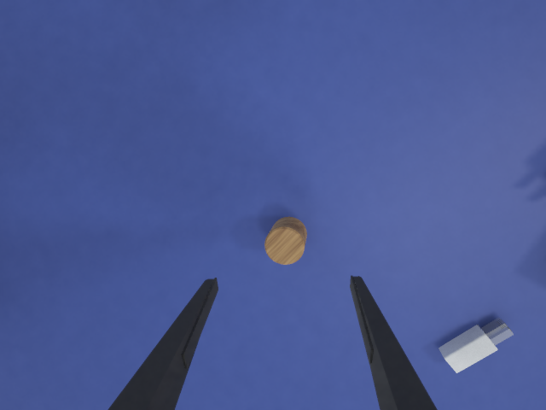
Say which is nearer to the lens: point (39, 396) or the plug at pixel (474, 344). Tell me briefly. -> The plug at pixel (474, 344) is in front.
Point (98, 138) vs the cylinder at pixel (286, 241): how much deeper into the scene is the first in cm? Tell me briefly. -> Approximately 3.6 centimeters.
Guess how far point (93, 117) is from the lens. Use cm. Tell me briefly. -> I'd say 20.3 centimeters.
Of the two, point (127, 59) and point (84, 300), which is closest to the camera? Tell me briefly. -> Point (127, 59) sits closer.
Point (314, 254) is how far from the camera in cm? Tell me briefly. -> Maybe 19.5 centimeters.
